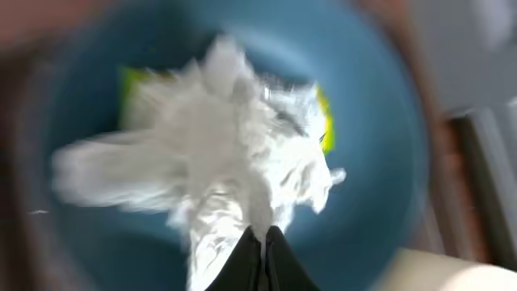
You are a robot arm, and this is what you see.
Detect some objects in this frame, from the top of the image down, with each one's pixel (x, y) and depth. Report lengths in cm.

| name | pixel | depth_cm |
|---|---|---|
| yellow snack wrapper | [327, 141] | 17.9 |
| blue bin | [380, 144] | 17.6 |

